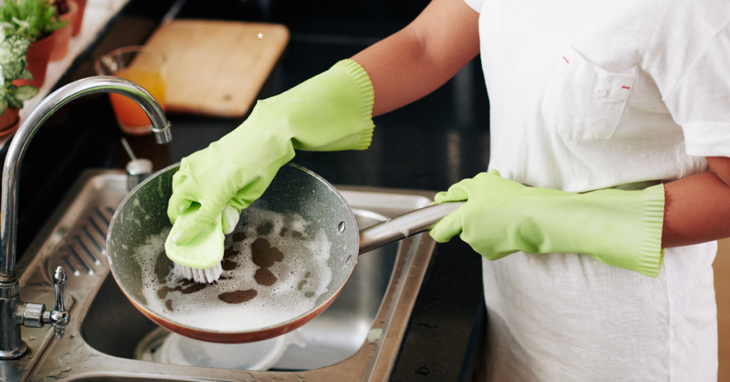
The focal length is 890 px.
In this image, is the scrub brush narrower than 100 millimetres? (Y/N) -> Y
